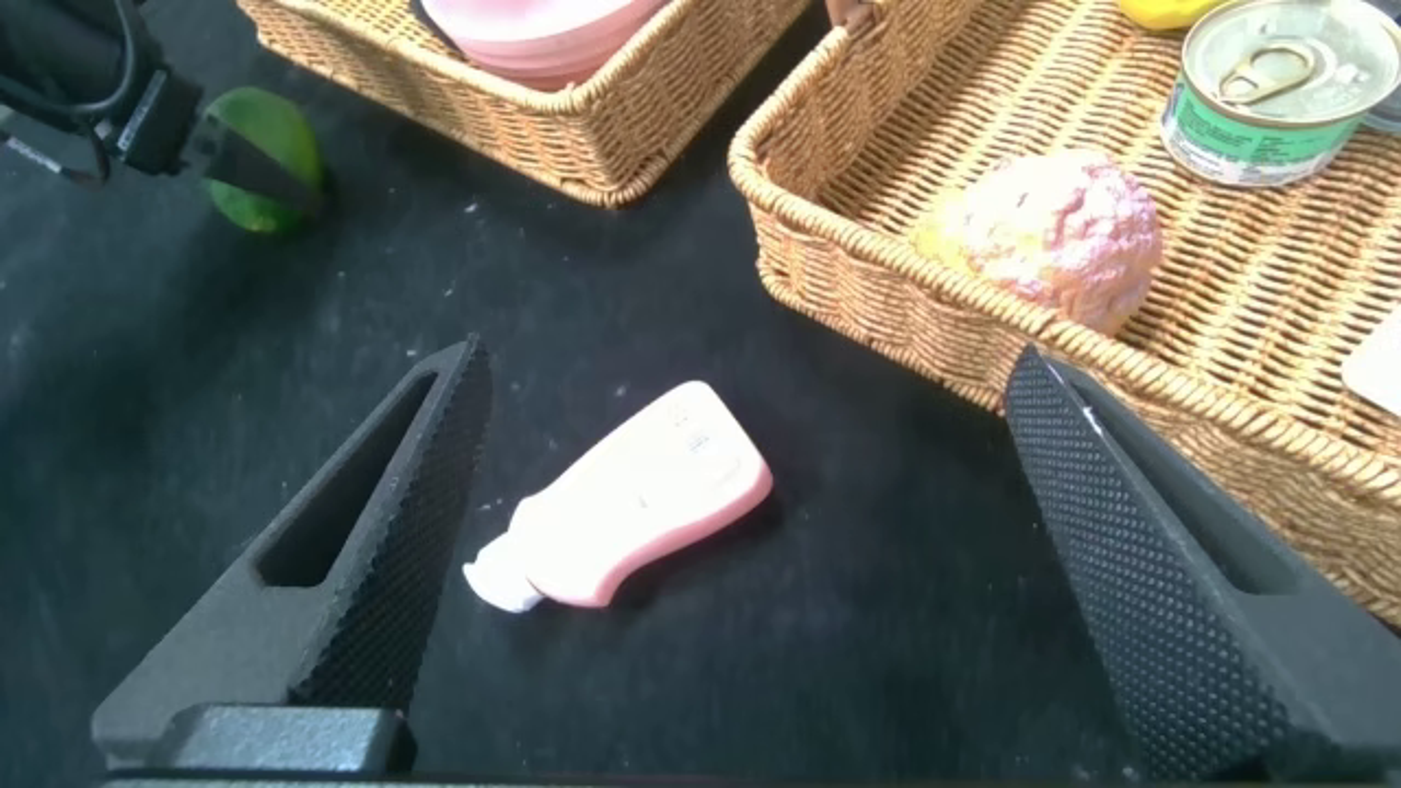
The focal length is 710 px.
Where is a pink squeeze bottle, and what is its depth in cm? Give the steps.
Location: (646, 493)
Endpoints: (493, 605), (741, 428)
Apparent size = sqrt((741 - 493)**2 + (605 - 428)**2) = 305 px
Actual size ~ 11.1 cm
Depth = focal length * actual size / apparent size = 710 * 11.1 / 305 = 25.8 cm
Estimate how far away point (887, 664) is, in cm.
23.2
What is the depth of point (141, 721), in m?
0.064
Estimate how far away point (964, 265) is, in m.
0.237
